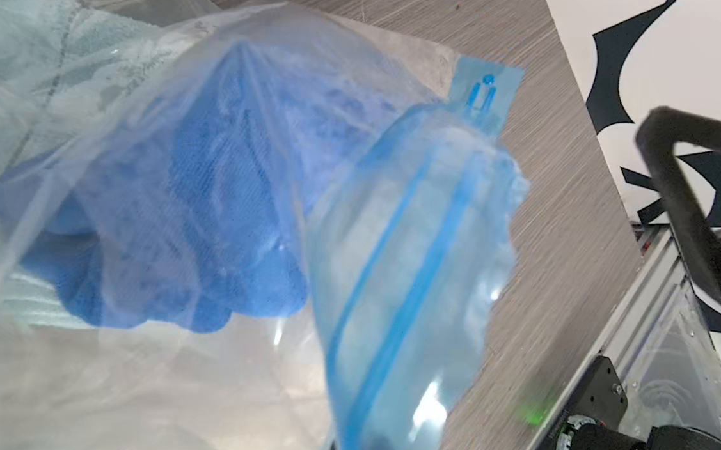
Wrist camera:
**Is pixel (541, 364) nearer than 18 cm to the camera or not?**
No.

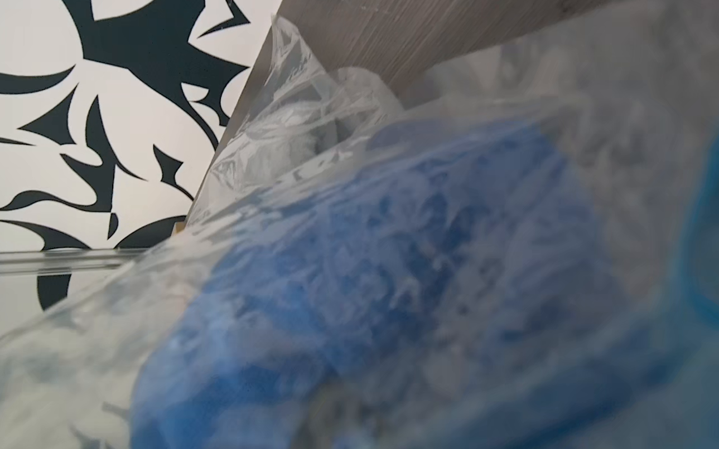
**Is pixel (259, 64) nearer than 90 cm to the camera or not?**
Yes.

